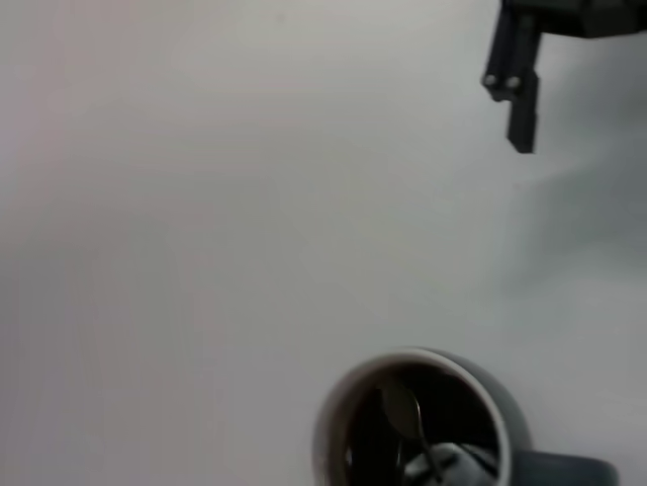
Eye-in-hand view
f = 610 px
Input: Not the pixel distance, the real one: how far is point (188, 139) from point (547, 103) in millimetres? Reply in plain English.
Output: Roughly 242 millimeters.
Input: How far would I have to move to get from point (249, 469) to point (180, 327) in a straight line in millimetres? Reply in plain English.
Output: Around 100 millimeters, point to point.
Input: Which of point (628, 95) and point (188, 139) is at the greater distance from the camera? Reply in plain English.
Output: The farther one is point (188, 139).
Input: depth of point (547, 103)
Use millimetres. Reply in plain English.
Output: It's 356 millimeters away.
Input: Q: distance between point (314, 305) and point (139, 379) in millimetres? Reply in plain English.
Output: approx 126 millimeters
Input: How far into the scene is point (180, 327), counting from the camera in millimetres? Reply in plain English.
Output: Looks like 396 millimeters.
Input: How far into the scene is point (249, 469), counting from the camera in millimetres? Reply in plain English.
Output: Maybe 349 millimeters.
